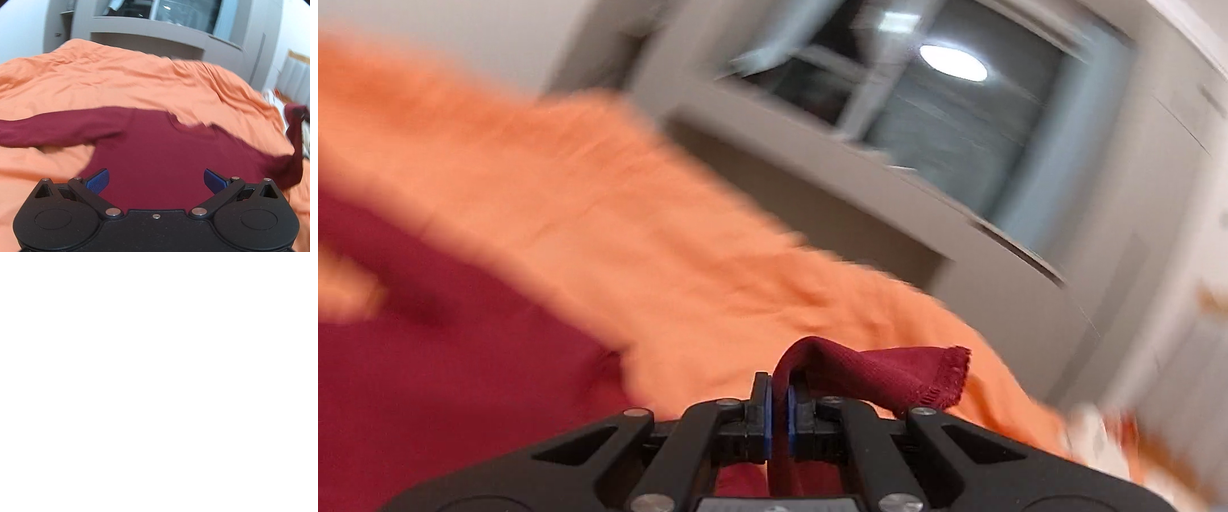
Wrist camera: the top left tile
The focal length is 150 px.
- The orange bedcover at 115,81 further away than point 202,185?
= Yes.
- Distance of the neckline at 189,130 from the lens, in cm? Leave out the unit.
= 39.3
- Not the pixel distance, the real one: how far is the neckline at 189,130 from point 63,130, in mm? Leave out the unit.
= 315
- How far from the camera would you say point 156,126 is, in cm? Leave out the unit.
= 37.5
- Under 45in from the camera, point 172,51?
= No.
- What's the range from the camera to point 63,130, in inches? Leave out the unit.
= 11.0
